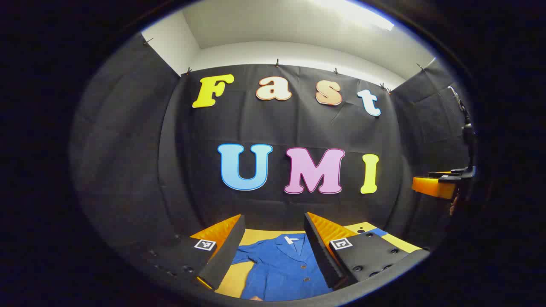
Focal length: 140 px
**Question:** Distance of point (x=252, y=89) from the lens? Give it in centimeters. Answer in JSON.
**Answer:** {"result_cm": 82.5}

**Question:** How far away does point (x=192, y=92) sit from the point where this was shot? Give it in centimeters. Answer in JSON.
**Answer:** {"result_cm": 81.9}

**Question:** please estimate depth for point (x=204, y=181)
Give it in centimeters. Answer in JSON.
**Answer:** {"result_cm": 80.3}

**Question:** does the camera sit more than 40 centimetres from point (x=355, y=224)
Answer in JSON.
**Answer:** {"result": true}

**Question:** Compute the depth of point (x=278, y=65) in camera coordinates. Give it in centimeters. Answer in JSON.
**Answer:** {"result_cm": 84.0}

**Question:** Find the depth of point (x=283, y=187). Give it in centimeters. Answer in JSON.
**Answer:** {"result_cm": 79.9}

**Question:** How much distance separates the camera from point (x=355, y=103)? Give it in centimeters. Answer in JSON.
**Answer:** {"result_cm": 79.0}

